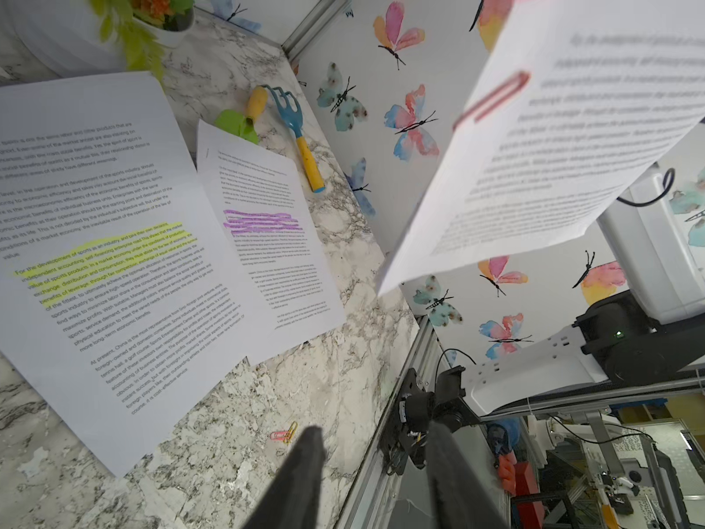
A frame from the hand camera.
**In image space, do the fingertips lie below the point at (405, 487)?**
No.

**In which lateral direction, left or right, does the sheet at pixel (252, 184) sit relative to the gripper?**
Left.

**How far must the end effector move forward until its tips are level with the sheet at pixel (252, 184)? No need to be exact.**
About 40 centimetres.

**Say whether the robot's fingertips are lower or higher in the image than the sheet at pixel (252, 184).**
Lower.

